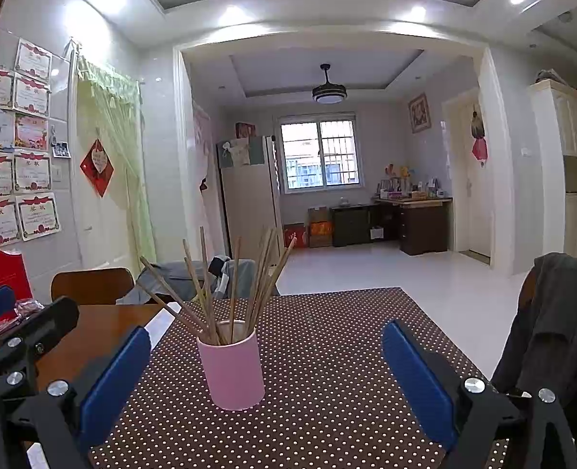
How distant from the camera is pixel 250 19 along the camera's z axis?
2.00 metres

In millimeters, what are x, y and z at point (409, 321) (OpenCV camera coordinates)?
(244, 172, 549)

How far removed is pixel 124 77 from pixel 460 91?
3.51m

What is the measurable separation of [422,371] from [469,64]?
3.71m

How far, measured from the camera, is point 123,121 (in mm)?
1860

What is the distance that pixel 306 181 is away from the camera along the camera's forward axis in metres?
4.91

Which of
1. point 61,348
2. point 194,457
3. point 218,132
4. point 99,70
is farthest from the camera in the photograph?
point 218,132

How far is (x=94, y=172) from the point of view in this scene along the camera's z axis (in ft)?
5.43

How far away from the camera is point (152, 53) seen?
2084mm

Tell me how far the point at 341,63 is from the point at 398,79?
944 mm

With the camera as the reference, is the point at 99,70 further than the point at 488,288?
No

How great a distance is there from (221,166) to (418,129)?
2999 millimetres

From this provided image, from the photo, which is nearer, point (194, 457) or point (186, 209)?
point (194, 457)

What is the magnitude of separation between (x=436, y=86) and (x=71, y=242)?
4.30 m

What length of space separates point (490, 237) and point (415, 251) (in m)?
1.03

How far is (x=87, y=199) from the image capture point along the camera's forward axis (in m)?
1.57

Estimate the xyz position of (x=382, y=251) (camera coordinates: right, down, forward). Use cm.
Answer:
(128.0, 22.9, 393.1)

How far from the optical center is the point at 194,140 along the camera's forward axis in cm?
250.0

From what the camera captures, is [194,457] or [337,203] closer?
[194,457]

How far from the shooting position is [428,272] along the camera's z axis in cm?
287.8

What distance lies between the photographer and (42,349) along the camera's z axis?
87 millimetres

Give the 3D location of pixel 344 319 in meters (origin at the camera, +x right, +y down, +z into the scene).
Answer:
(0.118, 0.176, 0.600)

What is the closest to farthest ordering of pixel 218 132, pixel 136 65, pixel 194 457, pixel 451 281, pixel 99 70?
pixel 194 457, pixel 99 70, pixel 136 65, pixel 451 281, pixel 218 132
